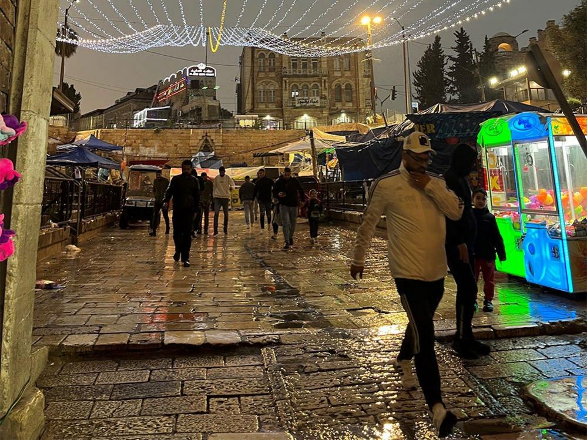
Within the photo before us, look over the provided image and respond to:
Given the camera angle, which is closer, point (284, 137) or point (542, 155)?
point (542, 155)

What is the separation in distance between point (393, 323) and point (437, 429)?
2020 millimetres

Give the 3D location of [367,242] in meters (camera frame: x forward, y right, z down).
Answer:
(3.03, 0.54, 0.17)

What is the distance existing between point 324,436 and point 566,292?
4.42 meters

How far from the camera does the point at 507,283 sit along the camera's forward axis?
6.23 meters

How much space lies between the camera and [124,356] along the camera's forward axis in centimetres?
361

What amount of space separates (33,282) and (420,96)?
56621mm

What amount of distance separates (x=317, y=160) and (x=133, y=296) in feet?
56.1

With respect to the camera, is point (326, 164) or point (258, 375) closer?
point (258, 375)

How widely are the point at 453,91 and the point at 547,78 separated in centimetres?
5376

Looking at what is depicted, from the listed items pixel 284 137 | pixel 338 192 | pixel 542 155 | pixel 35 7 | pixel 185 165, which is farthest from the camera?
pixel 284 137

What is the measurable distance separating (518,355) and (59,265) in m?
7.55

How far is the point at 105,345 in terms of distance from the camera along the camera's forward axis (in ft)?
12.0

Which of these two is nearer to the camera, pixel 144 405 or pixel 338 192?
pixel 144 405

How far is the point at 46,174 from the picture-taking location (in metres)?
9.06

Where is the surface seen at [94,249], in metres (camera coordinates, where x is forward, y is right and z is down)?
(9.87, -4.74, 0.70)

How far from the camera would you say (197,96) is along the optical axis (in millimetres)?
52344

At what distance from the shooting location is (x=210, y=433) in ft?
8.14

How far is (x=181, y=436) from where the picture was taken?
8.03 ft

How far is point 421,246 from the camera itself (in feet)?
9.05

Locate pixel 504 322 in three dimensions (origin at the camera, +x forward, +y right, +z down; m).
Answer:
(4.32, 2.20, 1.07)

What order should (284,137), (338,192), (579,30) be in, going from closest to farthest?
(338,192)
(579,30)
(284,137)

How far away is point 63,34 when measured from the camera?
70.1ft
